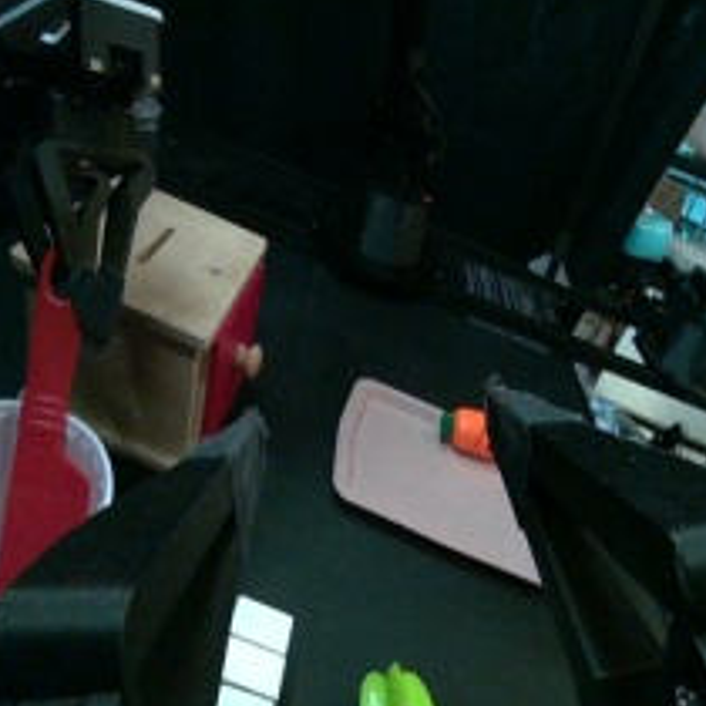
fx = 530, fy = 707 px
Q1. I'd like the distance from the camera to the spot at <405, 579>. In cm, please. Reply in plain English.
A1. The spot at <405, 579> is at a depth of 43.7 centimetres.

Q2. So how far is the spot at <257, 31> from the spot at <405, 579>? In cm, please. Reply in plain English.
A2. Measured point to point, the spot at <257, 31> and the spot at <405, 579> are 78.6 centimetres apart.

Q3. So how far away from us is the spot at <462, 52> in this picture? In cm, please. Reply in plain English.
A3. The spot at <462, 52> lies at roughly 92.6 centimetres from the camera.

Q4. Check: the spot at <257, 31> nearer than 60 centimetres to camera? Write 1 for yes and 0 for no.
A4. 0

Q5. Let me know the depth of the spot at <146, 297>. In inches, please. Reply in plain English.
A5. The z-distance from the camera to the spot at <146, 297> is 15.3 inches.

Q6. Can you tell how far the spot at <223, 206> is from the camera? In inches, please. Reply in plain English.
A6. Measured from the camera, the spot at <223, 206> is 32.2 inches away.

